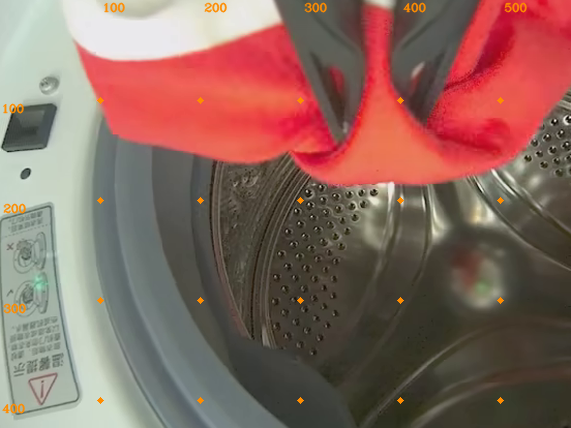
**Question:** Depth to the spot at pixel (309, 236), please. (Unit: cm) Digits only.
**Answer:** 51.4

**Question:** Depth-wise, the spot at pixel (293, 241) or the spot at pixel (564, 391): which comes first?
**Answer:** spot at pixel (564, 391)

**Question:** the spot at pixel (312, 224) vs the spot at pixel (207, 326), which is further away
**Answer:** spot at pixel (312, 224)

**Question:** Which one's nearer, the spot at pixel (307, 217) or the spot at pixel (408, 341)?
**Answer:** spot at pixel (408, 341)

